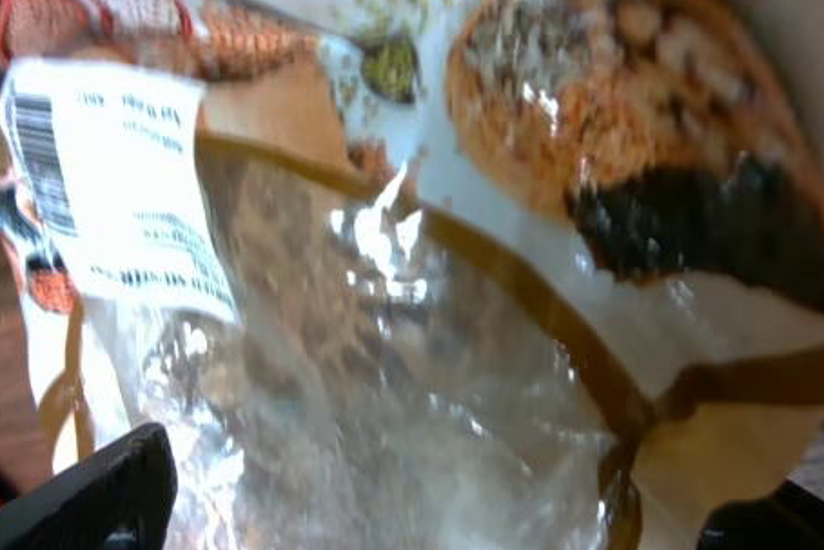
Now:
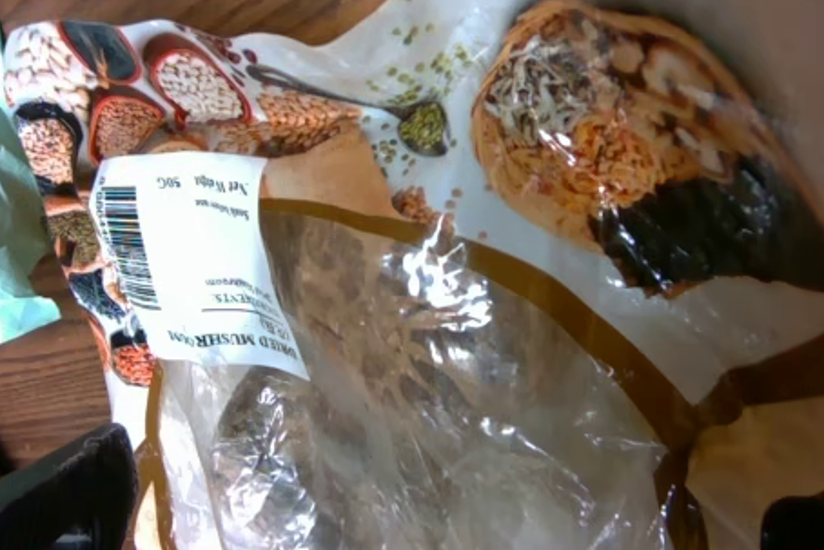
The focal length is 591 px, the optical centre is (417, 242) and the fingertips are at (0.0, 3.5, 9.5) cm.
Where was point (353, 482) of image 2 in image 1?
[285, 435]
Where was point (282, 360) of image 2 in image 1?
[214, 304]
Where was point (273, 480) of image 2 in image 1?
[200, 425]
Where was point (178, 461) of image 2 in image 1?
[101, 396]
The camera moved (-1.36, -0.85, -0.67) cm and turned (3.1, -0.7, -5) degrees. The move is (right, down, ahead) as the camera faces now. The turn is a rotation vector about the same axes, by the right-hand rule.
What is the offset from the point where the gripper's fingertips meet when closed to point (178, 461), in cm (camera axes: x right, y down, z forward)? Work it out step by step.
Match in image 1: (101, 396)
Lens distortion: small
Corrected for the turn = (101, 396) rotated by (-3.1, 0.7, 5) degrees = (92, 401)
Parallax in x = 92 - 178 = -86 px
Pixels from centre = 92 - 417 = -325 px
Depth = (focal length * move right - pixels from centre * move ahead) / parallax = (591 * (-1.36) - (-325) * (-0.67)) / (-86) = (-803.76 - 217.75) / (-86) = -1021.51 / (-86) = 11.9 cm
Right of the camera = (x - centre x) * depth / focal length = (178 - 417) * 11.9 / 591 = -4.8 cm
Down from the camera = (y - centre y) * depth / focal length = (461 - 242) * 11.9 / 591 = 4.4 cm
From the fingertips = (right, down, depth) - fingertips = (-4.8, 4.4, 11.9) - (0.0, 3.5, 9.5) = (-4.8, 0.9, 2.4) cm
Is that point where the fingertips would close? no
